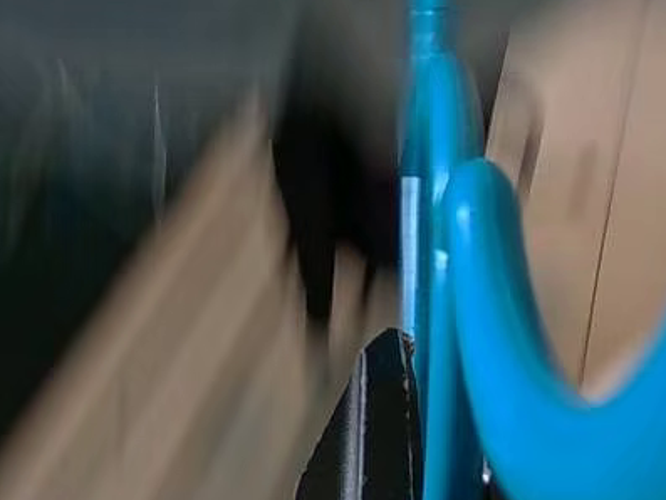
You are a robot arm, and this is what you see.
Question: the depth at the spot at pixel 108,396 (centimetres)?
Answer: Its depth is about 92.5 centimetres.

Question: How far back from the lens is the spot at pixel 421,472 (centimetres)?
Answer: Its depth is about 6.8 centimetres.

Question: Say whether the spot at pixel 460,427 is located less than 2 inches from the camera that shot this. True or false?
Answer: false

